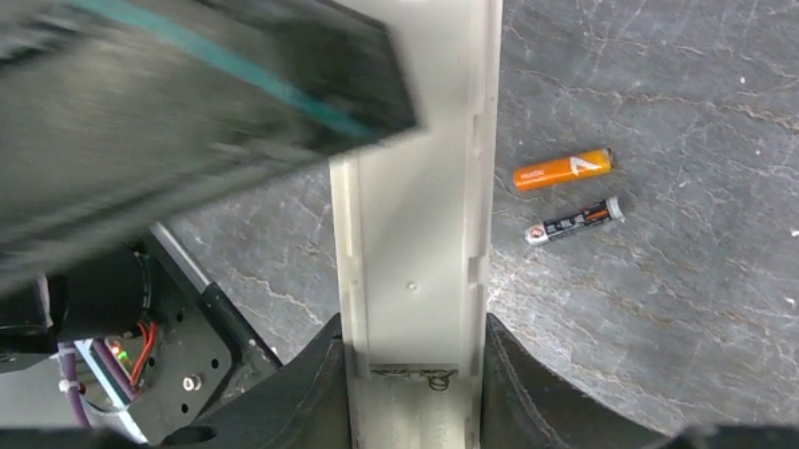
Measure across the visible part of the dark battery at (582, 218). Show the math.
Real span ≈ 4.1 cm
Edge pixels: (527, 239), (619, 206)
Span in the image = sqrt((619 - 527)^2 + (239 - 206)^2) = 98 px
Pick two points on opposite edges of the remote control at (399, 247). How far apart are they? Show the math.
Real span ≈ 2.8 cm
Edge pixels: (336, 247), (489, 247)
Span in the image = 489 - 336 = 153 px
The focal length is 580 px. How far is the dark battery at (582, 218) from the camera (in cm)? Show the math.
Depth = focal length * real span / span in the image = 580 * 4.1 / 98 = 24.3 cm
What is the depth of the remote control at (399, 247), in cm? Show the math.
Depth = focal length * real span / span in the image = 580 * 2.8 / 153 = 10.6 cm
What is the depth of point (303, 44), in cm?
6.6
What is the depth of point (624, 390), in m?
0.249
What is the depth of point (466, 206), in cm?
10.2
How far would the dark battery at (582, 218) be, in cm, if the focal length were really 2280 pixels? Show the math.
Depth = focal length * real span / span in the image = 2280 * 4.1 / 98 = 95.4 cm
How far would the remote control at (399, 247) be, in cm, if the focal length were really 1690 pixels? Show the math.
Depth = focal length * real span / span in the image = 1690 * 2.8 / 153 = 30.9 cm
